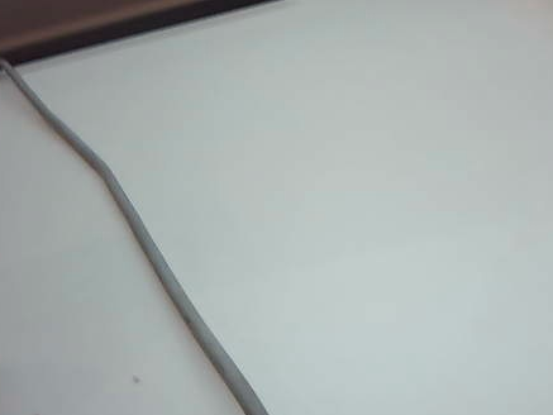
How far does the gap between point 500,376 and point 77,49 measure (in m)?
0.50

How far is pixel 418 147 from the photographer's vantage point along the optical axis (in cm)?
32.1

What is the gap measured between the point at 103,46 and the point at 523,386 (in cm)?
48.6

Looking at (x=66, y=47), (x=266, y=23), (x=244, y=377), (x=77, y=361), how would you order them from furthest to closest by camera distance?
(x=66, y=47) > (x=266, y=23) > (x=77, y=361) > (x=244, y=377)

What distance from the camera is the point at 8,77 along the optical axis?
557 mm

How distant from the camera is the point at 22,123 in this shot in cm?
47.3

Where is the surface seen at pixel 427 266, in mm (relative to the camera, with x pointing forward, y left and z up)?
(255, -68, -27)

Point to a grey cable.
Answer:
[142,234]

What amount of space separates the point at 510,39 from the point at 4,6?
50.0 cm

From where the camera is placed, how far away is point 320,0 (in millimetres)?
516

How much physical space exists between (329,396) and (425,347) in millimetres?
43

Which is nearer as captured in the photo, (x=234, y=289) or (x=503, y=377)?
(x=503, y=377)

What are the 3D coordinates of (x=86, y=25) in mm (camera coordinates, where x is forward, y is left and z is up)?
(615, 192, 185)

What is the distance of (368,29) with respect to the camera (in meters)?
0.45

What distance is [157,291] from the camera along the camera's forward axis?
0.949 feet

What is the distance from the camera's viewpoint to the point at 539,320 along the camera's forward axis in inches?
8.59

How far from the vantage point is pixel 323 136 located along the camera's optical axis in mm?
355

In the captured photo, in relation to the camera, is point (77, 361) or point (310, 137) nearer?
point (77, 361)
